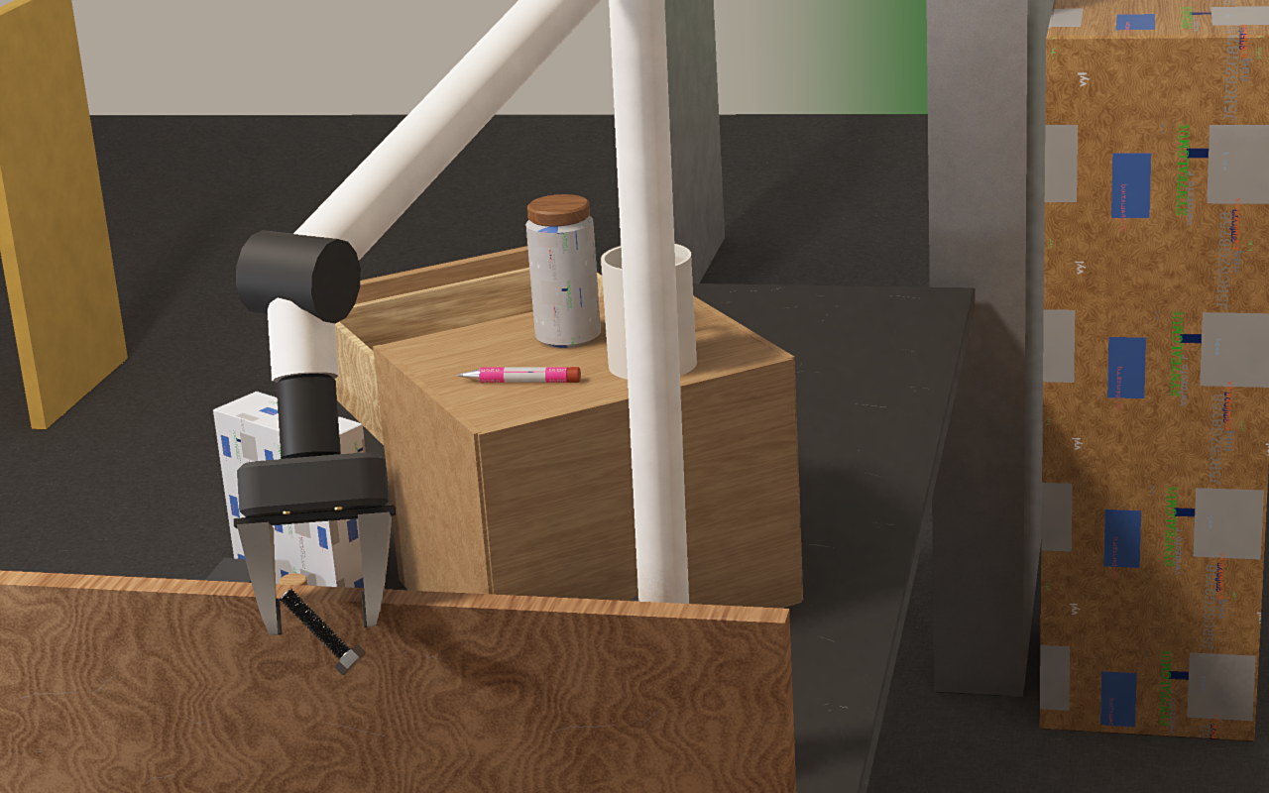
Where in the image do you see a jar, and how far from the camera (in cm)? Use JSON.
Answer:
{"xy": [563, 271], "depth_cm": 220.0}

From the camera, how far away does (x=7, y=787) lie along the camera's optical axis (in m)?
1.62

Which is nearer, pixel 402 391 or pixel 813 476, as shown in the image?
pixel 402 391

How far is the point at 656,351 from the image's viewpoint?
1.83 meters

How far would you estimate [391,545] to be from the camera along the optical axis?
2455 millimetres

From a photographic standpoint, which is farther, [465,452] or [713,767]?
[465,452]

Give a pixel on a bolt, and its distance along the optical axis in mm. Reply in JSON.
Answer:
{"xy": [323, 632], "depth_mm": 1473}

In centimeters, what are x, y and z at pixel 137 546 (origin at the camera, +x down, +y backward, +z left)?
(27.3, -405.4, 90.3)

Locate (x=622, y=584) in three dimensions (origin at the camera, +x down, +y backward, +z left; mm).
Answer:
(182, -2168, 12)

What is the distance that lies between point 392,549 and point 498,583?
0.37 metres

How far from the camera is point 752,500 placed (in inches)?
86.83

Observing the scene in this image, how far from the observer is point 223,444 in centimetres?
232.4

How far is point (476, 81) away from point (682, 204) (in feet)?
11.13

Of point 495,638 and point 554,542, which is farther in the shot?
point 554,542

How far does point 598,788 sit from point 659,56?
0.59 meters

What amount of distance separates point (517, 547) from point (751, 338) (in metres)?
0.33

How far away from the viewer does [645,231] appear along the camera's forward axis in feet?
5.90

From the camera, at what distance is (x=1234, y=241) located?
293.9cm

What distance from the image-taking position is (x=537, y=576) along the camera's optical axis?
212.2 centimetres
